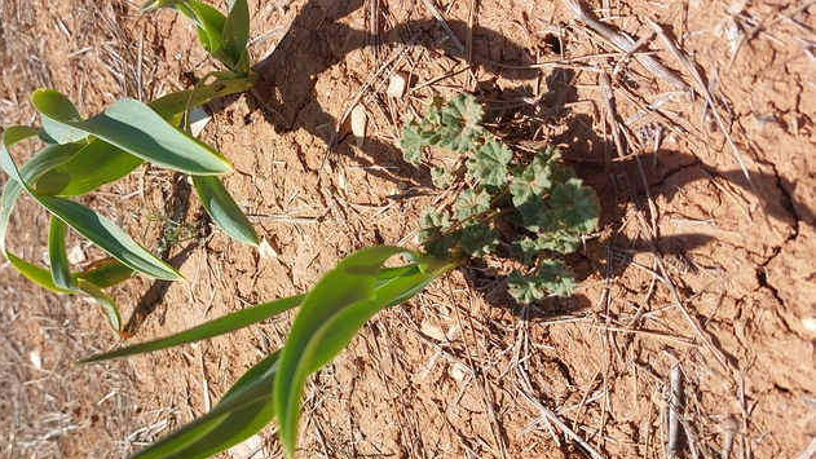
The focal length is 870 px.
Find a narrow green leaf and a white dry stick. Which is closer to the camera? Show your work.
Narrow green leaf: at (206, 330), depth ≈ 45.2 cm
White dry stick: at (675, 410), depth ≈ 50.1 cm
Comparison: 45.2 < 50.1
Closer to the camera: narrow green leaf
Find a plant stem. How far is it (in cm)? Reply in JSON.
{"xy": [201, 96], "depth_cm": 58.1}
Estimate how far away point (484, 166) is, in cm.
49.3
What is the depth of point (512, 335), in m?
0.552
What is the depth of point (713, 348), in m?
0.489
